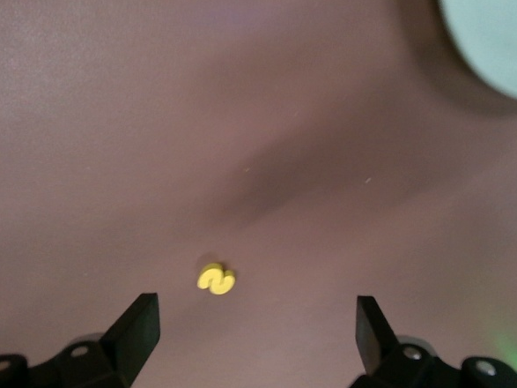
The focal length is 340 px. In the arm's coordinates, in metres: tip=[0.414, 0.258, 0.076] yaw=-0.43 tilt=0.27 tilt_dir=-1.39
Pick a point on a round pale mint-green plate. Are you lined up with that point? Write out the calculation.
Round pale mint-green plate: pixel (503, 11)
Going straight down, the gripper lands at: (247, 222)
Gap right in the picture ≈ 0.172 m
Gap up in the picture ≈ 0.139 m
Picture right, in the arm's axes = (cos(yaw), sin(yaw)) = (cos(-0.43), sin(-0.43)) = (0.909, -0.417)
Picture up, in the arm's axes = (-sin(yaw), cos(yaw)) = (0.417, 0.909)
Move = gap right × picture right + gap up × picture up = 0.172 × (0.909, -0.417) + 0.139 × (0.417, 0.909) = (0.214, 0.055) m
New position = tip + move = (0.414, 0.258) + (0.214, 0.055) = (0.628, 0.313) m
Distance to move = √(0.214² + 0.055²) = 0.221 m
Lined up (within 0.02 m)? 0.221 ≥ 0.02, so no
